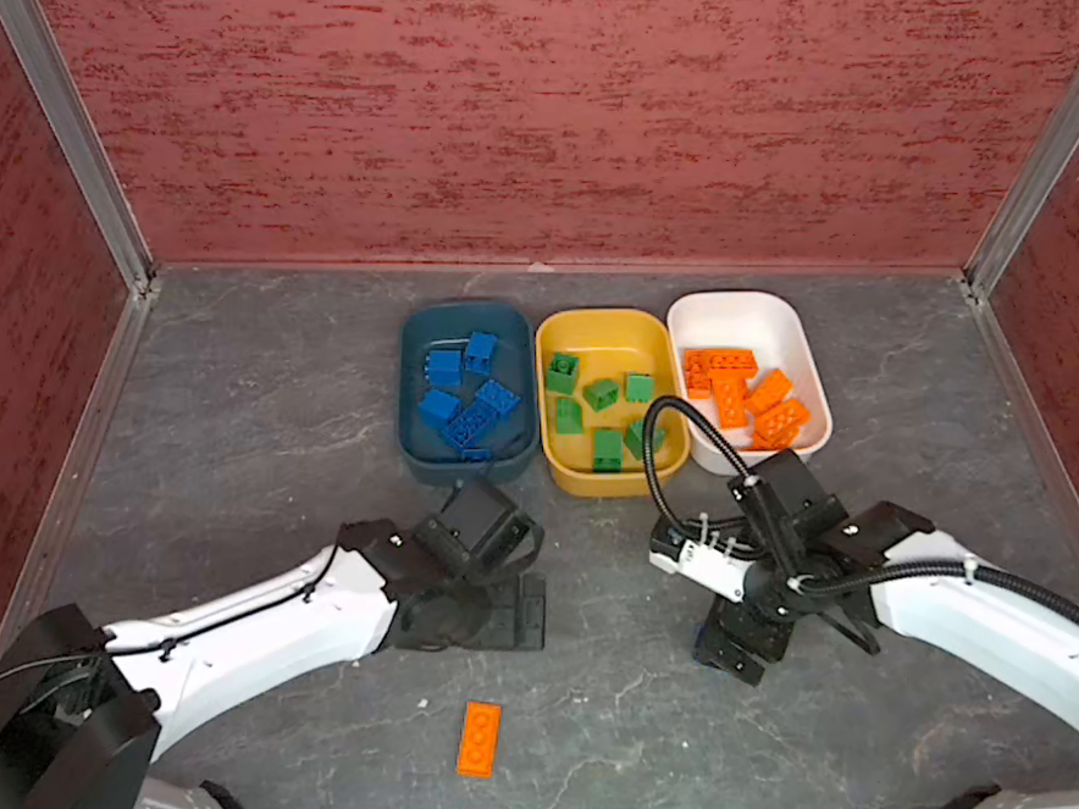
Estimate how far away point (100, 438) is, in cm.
109.2
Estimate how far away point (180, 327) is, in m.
1.186
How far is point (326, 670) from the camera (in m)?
0.888
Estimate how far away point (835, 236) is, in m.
1.218
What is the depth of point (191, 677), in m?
0.470
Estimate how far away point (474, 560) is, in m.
0.674
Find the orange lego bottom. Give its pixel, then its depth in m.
(480, 729), 0.844 m
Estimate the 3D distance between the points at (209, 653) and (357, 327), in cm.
72.2
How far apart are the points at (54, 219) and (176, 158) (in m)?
0.165
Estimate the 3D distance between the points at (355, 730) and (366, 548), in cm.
33.6
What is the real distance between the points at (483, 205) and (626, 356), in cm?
28.0
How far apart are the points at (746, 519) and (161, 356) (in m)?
0.790
